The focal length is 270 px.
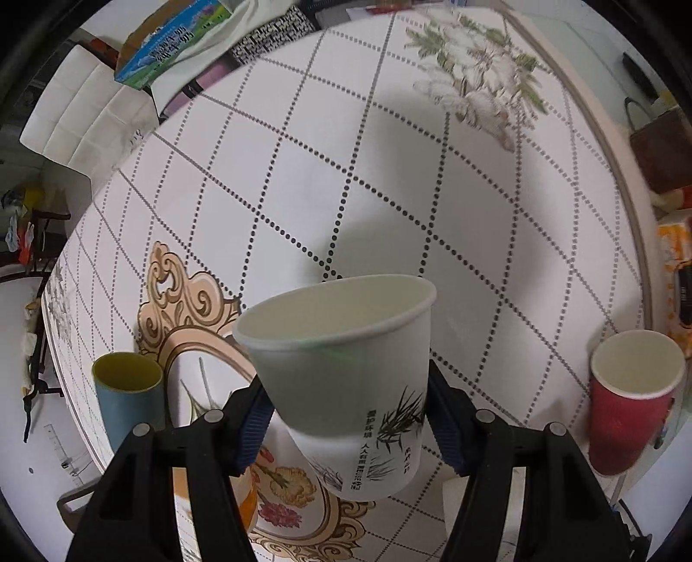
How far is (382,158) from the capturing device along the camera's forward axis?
163 mm

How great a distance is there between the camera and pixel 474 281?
0.161 m

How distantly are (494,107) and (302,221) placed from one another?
0.588 feet

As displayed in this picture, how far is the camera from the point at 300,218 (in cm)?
17.2

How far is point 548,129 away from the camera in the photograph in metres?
0.143

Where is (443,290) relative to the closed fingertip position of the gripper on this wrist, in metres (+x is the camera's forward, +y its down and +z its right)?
(0.033, -0.035, 0.062)

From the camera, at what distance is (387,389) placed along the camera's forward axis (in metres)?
0.074

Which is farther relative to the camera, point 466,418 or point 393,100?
point 393,100

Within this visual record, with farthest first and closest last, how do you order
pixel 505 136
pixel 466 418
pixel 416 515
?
1. pixel 416 515
2. pixel 505 136
3. pixel 466 418

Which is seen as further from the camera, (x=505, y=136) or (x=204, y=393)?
(x=204, y=393)

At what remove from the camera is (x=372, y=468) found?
0.086 meters

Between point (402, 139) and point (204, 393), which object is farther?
point (204, 393)

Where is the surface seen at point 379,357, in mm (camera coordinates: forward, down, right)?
(69, 18, 9)

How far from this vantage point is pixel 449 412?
76mm

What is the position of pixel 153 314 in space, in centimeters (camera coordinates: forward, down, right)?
(19.7, 2.2, -17.8)

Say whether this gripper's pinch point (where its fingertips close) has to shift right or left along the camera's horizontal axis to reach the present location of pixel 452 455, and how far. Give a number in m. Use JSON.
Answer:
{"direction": "right", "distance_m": 0.034}

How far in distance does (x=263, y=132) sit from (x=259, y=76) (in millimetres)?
69

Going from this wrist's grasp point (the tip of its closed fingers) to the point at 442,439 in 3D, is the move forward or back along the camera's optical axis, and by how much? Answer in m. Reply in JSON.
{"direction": "back", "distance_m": 0.052}

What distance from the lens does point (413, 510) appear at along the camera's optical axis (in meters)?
0.174

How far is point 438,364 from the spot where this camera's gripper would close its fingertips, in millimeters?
73

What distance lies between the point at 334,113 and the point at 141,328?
25.8 cm

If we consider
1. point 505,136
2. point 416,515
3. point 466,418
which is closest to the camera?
point 466,418

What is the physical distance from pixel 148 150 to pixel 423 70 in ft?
0.896

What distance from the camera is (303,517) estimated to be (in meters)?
0.189

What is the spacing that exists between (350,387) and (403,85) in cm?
20.9

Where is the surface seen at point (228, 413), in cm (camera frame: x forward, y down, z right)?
(7.7, 4.1, -4.0)

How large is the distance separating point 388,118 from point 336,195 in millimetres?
71
